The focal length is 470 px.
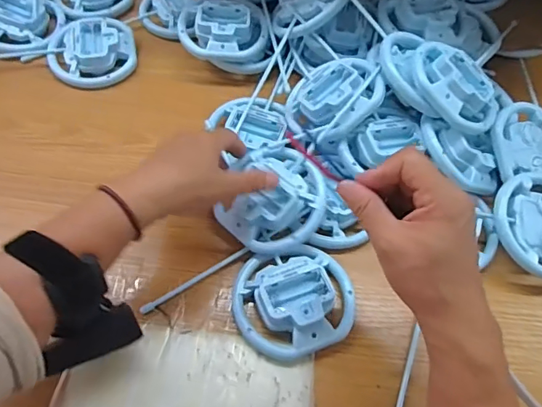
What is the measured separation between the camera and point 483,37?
56.2 centimetres

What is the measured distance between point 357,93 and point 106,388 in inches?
13.48

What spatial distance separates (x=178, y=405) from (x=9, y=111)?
0.376m

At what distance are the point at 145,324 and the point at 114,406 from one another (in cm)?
6.7

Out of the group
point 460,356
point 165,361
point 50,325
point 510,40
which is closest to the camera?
point 460,356

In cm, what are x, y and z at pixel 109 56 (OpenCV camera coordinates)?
(-19.3, -17.5, 56.5)

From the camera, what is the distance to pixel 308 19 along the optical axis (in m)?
0.531

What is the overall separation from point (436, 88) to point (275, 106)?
0.557ft

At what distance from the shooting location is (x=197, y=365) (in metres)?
0.384

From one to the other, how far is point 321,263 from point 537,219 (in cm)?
20.9

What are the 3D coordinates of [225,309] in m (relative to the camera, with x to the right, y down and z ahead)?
(-0.040, 0.092, 0.415)

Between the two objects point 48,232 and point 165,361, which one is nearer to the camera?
point 48,232

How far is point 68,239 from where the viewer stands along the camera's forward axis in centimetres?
31.9

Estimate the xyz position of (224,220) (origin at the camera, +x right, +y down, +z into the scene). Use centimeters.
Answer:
(-4.4, 1.6, 44.5)

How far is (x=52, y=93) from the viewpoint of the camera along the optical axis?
553 millimetres

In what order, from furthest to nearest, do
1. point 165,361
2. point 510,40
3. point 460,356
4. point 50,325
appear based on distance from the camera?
point 510,40 → point 165,361 → point 50,325 → point 460,356

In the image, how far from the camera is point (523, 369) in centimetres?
40.5

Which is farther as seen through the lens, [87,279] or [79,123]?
[79,123]

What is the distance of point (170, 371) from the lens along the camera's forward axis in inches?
14.99

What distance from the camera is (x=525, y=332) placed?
16.85 inches

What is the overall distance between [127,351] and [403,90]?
0.347 meters

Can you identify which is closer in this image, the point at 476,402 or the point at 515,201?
the point at 476,402

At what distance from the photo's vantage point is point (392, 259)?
29.1 cm
